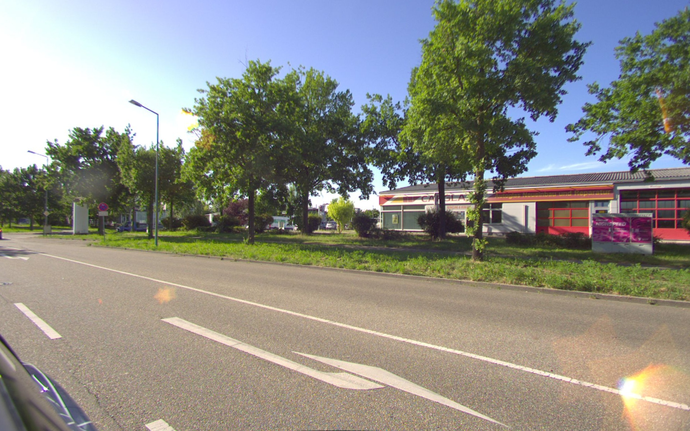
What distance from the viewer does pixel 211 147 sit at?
1634 centimetres

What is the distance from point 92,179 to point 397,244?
29.7 m

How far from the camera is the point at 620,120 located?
16.0 meters

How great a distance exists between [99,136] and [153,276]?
30.0 m

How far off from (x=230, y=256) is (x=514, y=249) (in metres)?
13.6

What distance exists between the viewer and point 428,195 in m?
33.9

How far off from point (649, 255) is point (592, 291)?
28.5ft

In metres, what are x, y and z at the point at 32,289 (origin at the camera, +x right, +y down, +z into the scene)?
(-6.94, 1.66, 8.11)

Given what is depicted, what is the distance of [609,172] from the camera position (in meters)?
31.5

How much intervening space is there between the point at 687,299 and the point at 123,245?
27.8 meters

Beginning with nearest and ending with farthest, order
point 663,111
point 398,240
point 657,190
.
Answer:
point 663,111 < point 398,240 < point 657,190

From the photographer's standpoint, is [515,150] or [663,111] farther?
[515,150]

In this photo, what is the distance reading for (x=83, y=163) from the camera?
35146 mm

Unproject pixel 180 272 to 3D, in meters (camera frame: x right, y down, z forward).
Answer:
(-5.20, 1.85, 11.75)

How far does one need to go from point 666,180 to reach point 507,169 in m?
13.7

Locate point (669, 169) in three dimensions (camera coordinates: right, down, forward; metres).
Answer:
(26.57, -3.54, 28.91)

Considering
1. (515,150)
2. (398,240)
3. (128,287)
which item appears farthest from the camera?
(398,240)

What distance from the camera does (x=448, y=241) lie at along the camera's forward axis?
21007 millimetres

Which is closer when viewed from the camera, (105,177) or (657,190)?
(657,190)

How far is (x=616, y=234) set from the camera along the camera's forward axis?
14942 millimetres

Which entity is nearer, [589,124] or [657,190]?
[589,124]

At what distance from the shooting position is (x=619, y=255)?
14476mm

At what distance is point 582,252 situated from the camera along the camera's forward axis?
15.6 meters
